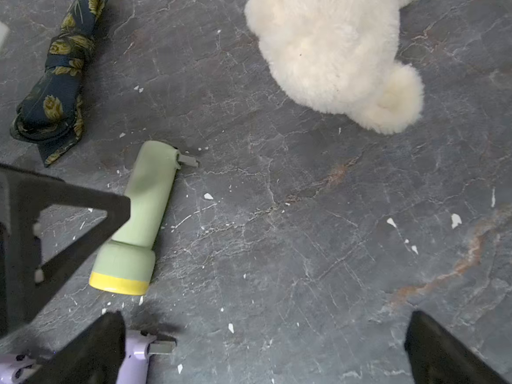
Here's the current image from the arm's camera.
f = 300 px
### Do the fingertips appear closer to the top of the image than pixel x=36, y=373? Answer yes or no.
Yes

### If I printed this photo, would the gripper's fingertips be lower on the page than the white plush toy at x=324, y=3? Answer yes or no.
Yes

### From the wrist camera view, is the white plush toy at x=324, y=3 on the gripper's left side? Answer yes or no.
No

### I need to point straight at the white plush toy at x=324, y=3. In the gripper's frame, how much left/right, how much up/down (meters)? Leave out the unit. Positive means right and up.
0.034, 0.085

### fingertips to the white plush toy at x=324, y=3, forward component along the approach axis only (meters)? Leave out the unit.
0.153

